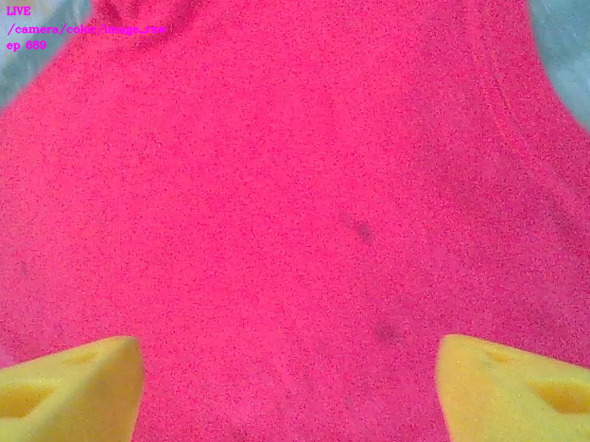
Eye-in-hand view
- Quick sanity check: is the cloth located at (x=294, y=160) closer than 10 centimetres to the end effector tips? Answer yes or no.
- no
